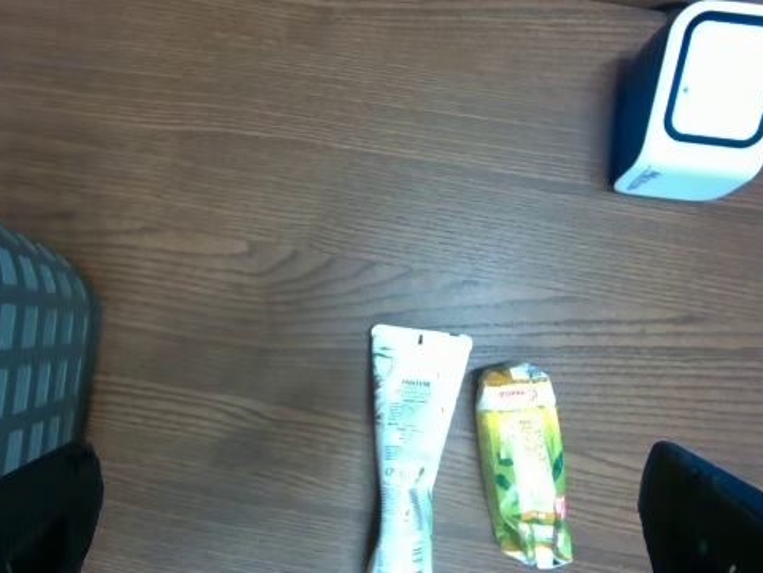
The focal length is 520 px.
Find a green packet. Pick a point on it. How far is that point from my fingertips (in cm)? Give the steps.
Where the fingertips would meet: pixel (358, 472), depth ~ 9.5 cm
Green packet: pixel (517, 416), depth ~ 36.8 cm
Forward = object depth - fingertip depth = 36.8 - 9.5 = 27.3 cm
Right of the fingertips ~ 11.0 cm
Down from the fingertips ~ 5.7 cm
Straight-line distance = sqrt(forward**2 + right**2 + down**2) = sqrt(27.3**2 + 11.0**2 + 5.7**2) = 30.0 cm
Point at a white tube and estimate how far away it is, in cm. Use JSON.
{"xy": [418, 357], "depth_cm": 39.3}
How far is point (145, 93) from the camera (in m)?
0.431
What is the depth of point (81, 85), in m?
0.431
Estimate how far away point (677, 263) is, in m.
0.419
